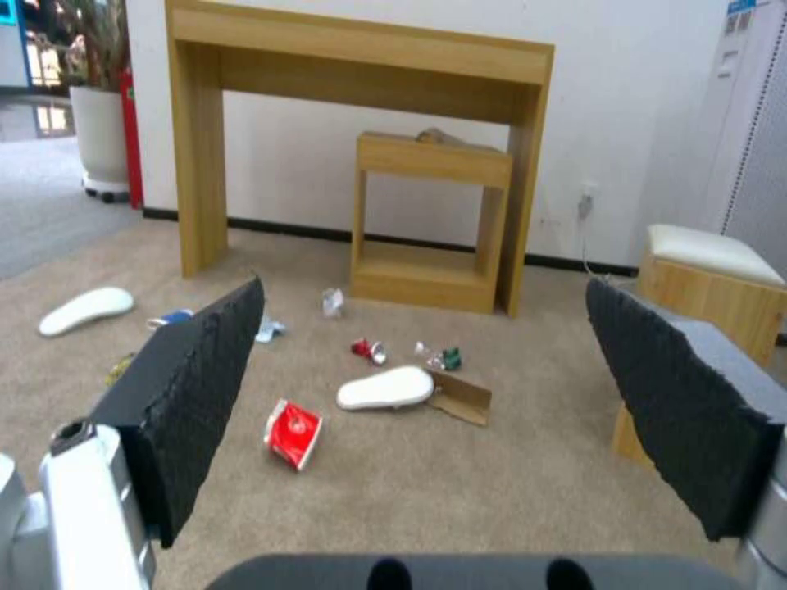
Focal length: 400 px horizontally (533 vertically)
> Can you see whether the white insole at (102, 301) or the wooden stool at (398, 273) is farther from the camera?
the wooden stool
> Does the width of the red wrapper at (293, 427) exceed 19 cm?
no
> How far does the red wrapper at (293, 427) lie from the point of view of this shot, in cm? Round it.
89 cm
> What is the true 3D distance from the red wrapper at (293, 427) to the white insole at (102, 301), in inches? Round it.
33 in
